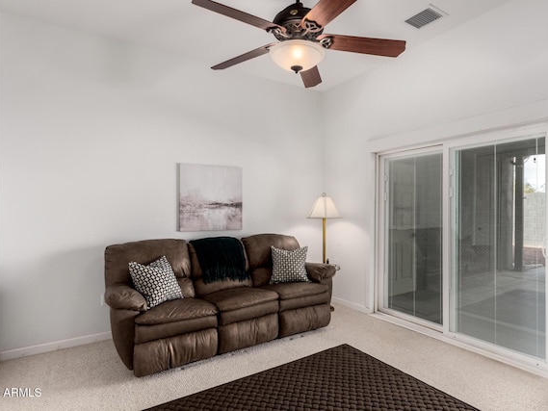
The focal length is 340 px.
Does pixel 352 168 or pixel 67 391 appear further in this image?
pixel 352 168

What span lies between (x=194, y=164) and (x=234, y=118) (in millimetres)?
834

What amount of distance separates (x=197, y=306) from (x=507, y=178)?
2967 mm

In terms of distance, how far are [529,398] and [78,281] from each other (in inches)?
155

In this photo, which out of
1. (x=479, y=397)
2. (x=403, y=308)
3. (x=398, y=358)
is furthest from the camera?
(x=403, y=308)

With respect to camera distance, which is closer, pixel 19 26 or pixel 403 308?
pixel 19 26

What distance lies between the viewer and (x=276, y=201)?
15.6 feet

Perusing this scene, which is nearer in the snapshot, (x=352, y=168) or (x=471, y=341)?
(x=471, y=341)

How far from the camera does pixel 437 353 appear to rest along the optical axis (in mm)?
3138

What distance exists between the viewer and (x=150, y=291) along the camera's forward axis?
299 cm

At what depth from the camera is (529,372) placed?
2.76 metres

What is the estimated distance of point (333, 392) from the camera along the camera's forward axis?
2114mm

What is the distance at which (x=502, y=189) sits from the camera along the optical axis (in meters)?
3.09

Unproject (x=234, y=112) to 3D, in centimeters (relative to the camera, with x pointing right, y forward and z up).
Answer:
(-51, 442, 120)

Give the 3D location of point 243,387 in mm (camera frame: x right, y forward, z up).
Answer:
(-199, 2237, -1183)

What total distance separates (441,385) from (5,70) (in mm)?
4536

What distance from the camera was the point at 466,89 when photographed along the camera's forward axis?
10.7ft

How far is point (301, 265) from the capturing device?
12.7 ft

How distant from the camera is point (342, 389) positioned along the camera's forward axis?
2.15 metres

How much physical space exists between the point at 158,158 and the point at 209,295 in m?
1.64

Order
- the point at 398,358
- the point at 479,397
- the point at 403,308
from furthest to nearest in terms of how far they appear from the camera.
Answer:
the point at 403,308 > the point at 398,358 > the point at 479,397

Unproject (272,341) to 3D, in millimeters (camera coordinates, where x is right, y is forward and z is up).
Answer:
(-18, 3458, -1367)

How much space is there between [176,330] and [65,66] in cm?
274
